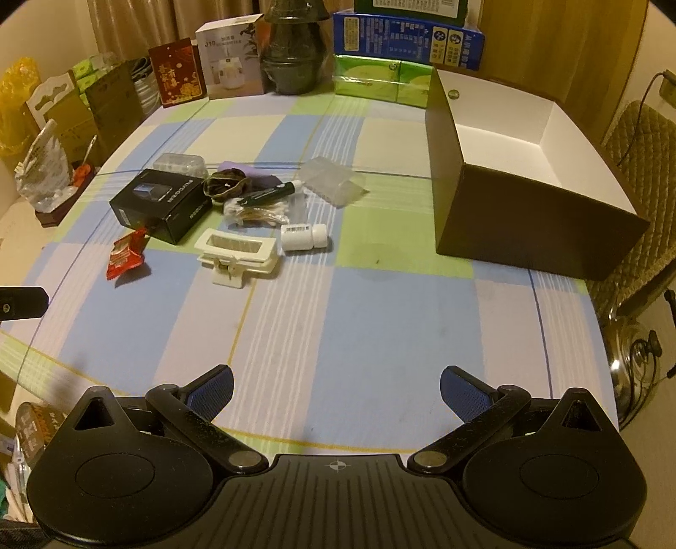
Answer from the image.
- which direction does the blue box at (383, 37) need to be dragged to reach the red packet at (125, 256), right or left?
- Left
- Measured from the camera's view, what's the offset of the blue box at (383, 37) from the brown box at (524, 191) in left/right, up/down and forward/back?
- 82 millimetres left; 384 millimetres up; 202 millimetres forward
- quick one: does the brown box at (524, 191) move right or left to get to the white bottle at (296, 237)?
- Left
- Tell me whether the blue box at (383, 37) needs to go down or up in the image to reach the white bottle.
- Down
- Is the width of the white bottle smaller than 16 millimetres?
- No
